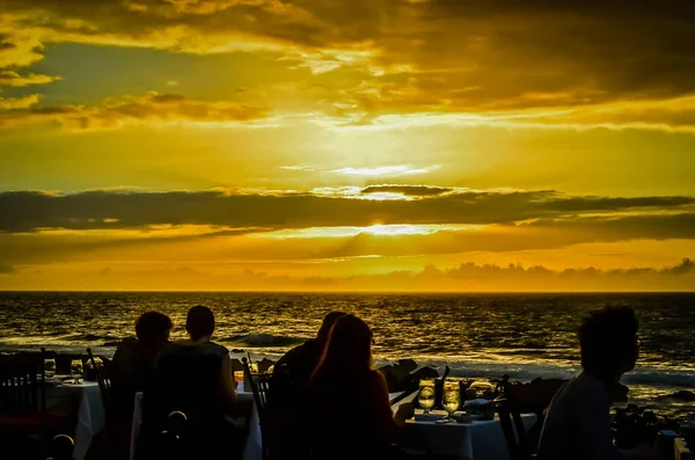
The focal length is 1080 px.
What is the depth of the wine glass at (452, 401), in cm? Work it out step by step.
Edge pixels: (449, 379), (449, 417)
True span ≈ 23.3 cm
Span in the image = 417 - 379 = 38 px
Depth = focal length * true span / span in the image = 1080 * 23.3 / 38 = 662.2 cm
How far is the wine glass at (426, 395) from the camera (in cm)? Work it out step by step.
Edge pixels: (426, 379), (426, 412)
True span ≈ 20.7 cm
Span in the image = 412 - 379 = 33 px
Depth = focal length * true span / span in the image = 1080 * 20.7 / 33 = 677.5 cm
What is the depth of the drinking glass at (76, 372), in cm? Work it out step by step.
Edge pixels: (76, 359), (77, 383)
True span ≈ 22.8 cm
Span in the image = sqrt((77 - 76)^2 + (383 - 359)^2) = 24 px
Depth = focal length * true span / span in the image = 1080 * 22.8 / 24 = 1026.0 cm
